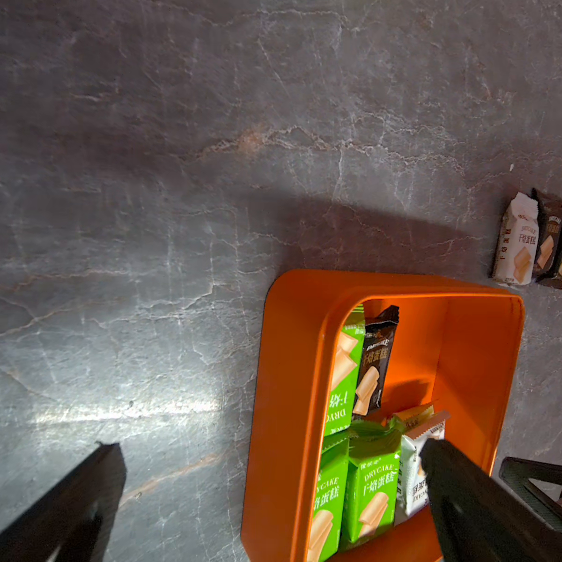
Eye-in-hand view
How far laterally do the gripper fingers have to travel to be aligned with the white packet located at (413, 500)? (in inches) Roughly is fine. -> 4 in right.
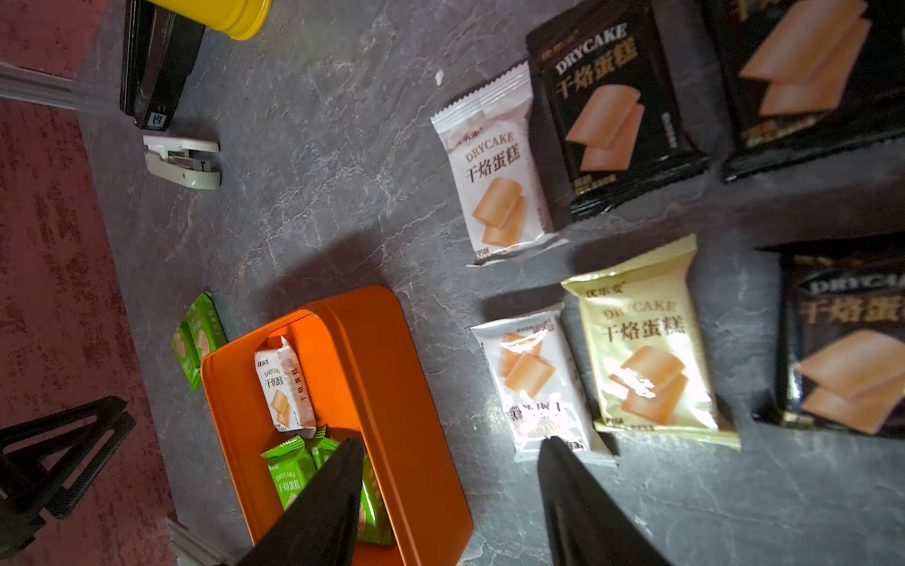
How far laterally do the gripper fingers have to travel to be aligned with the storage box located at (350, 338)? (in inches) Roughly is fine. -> 2 in left.
